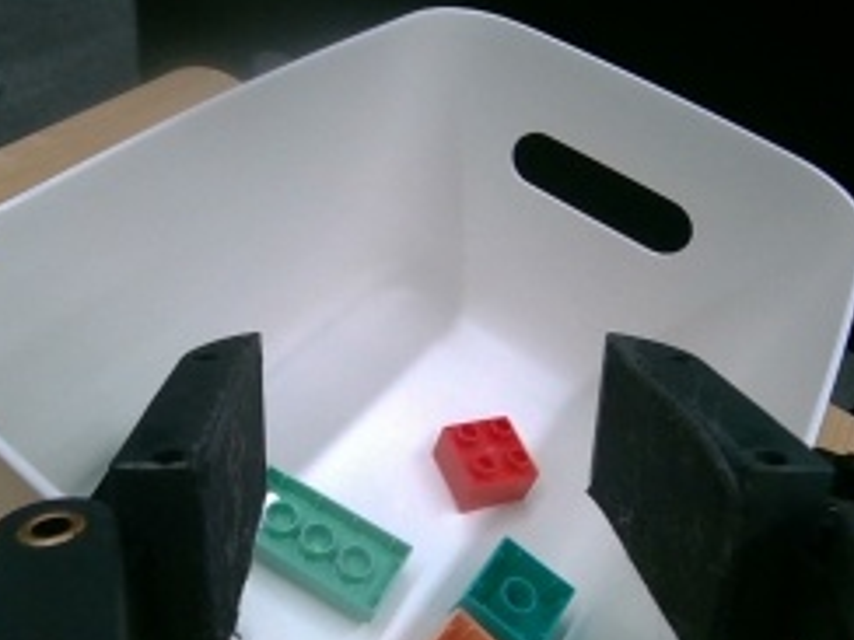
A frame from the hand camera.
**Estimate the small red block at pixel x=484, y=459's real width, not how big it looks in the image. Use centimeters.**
Something like 3.5 cm.

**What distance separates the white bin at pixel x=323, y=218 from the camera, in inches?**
The camera is 12.3 in from the white bin at pixel x=323, y=218.

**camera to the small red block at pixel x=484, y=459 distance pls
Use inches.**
12.2 in from the camera.

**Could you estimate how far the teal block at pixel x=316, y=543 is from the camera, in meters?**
0.280 m, roughly.

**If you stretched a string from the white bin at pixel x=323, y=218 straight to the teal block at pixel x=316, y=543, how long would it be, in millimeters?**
Straight line: 130 mm.

